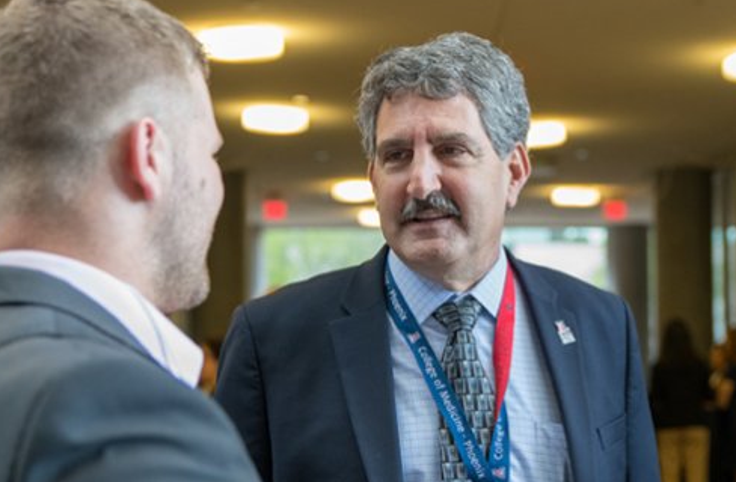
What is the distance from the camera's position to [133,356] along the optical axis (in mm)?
1311

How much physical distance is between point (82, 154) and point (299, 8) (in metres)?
9.78

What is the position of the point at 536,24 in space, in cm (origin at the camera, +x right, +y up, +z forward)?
(118, 152, 1170)

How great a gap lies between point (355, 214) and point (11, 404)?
25.9 metres

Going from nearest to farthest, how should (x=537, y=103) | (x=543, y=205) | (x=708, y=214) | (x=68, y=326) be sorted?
(x=68, y=326) < (x=537, y=103) < (x=708, y=214) < (x=543, y=205)

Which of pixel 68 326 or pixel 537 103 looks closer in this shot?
pixel 68 326

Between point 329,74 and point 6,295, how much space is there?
12.6m

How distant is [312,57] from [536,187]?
10.6m

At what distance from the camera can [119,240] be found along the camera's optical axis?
1.44 metres

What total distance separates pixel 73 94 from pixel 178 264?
188 mm

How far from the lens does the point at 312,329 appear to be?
2.76m

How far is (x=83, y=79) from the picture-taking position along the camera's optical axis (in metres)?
1.44

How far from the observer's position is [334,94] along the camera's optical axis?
49.0ft

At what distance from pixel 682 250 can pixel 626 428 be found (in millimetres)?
18593

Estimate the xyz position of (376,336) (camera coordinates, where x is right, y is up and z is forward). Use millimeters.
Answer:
(13, -155, 2682)

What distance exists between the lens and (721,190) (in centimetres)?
2111

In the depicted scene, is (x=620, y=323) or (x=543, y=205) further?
(x=543, y=205)

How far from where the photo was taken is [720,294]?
21522 mm

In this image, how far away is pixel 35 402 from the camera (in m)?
1.22

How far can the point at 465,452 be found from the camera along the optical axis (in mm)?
2526

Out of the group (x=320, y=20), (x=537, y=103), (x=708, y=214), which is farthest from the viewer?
(x=708, y=214)

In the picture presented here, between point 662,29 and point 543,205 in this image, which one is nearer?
point 662,29

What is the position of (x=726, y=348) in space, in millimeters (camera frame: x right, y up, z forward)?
(2949, -889, 13692)
